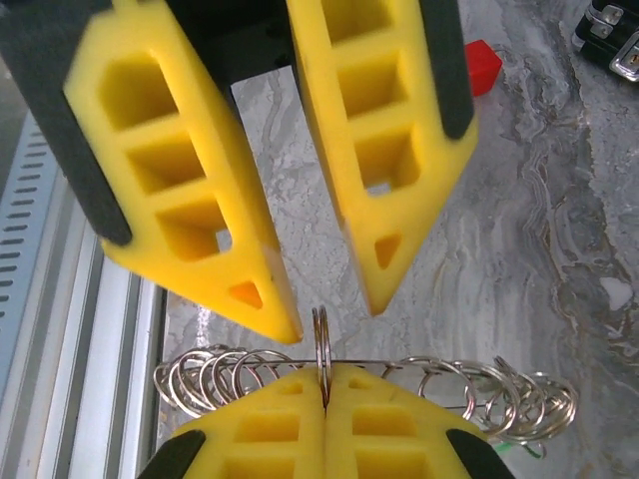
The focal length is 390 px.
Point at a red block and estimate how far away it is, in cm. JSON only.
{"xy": [484, 64], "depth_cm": 29.0}
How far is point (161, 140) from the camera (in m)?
0.063
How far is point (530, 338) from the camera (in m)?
0.238
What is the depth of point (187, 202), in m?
0.065
